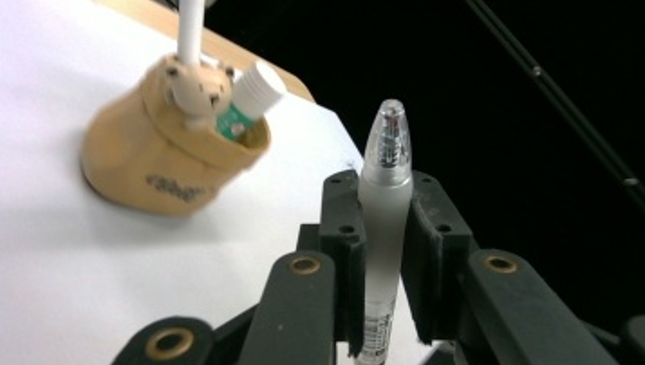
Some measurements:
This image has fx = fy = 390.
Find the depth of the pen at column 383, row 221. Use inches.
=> 3.6 inches
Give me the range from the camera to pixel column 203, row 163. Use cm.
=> 22.2 centimetres
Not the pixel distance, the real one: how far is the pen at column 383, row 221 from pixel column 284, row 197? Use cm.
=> 29.5 centimetres
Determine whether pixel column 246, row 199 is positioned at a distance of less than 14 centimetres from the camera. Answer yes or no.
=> no
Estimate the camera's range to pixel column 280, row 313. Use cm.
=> 5.8 centimetres
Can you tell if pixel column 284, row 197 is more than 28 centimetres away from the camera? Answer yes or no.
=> yes
